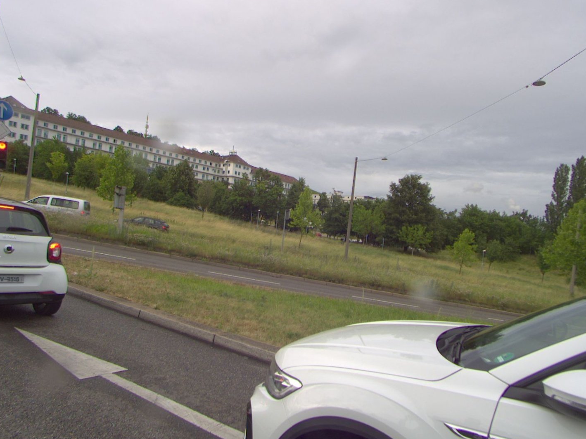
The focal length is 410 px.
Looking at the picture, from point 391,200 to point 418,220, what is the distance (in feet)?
21.4

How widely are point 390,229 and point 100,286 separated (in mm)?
70353

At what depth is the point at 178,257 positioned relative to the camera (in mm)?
20078

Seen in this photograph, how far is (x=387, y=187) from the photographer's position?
79.1 meters

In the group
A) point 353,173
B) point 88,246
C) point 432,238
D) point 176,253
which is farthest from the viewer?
point 432,238

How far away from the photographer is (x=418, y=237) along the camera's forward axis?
2907 inches

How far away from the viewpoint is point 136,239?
2057cm

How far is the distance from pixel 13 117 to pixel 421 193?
71.4m

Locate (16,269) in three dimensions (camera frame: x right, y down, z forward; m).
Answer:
(-3.43, 0.60, 5.02)

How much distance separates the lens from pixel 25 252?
510cm

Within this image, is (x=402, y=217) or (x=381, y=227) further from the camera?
(x=402, y=217)

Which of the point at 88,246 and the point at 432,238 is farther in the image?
the point at 432,238

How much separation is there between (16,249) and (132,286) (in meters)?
3.52

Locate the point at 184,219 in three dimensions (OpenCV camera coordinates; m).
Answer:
(-14.42, 0.04, 54.39)

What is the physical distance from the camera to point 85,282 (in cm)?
790

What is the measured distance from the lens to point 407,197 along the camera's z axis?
74.9 m

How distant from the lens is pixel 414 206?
75.6 meters

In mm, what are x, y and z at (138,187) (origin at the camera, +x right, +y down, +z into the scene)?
(-22701, -4554, 60207)

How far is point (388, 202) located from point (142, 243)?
63684mm

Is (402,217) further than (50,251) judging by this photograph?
Yes

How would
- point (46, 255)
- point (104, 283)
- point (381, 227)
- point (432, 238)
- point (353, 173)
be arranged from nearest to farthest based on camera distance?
point (46, 255), point (104, 283), point (353, 173), point (381, 227), point (432, 238)

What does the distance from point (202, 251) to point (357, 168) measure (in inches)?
1026

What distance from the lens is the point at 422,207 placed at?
7478 centimetres
